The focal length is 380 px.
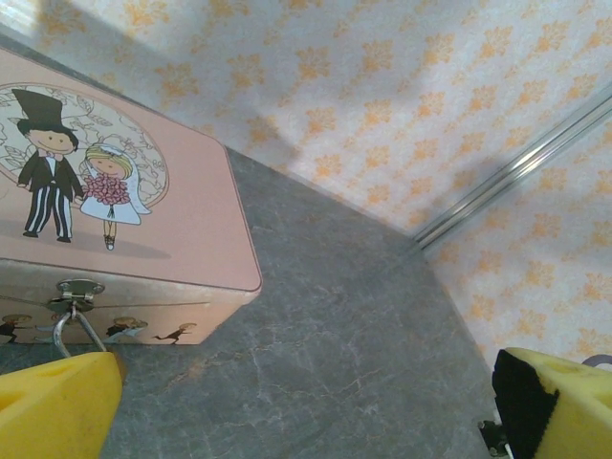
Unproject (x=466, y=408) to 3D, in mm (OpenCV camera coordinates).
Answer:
(234, 254, 530)

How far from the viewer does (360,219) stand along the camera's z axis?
708mm

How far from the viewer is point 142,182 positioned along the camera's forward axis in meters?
0.26

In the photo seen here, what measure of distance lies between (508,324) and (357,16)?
60.1 cm

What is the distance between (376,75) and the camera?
56.3 cm

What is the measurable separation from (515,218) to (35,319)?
0.80 meters

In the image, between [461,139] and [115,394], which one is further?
[461,139]

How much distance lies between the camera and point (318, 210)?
2.022 ft

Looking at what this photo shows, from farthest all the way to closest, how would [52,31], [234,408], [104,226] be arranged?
[52,31], [234,408], [104,226]

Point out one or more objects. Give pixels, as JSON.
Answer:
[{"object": "padlock", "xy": [69, 330]}]

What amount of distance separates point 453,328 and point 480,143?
352 millimetres

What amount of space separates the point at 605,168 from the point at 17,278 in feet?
2.77

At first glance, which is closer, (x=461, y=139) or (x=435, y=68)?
(x=435, y=68)

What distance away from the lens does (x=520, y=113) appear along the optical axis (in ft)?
2.23

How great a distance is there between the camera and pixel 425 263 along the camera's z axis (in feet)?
2.59

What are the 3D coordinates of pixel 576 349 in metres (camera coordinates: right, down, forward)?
(0.456, 0.198, 0.618)

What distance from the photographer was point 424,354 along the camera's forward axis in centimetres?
54.8

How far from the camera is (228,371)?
0.32m
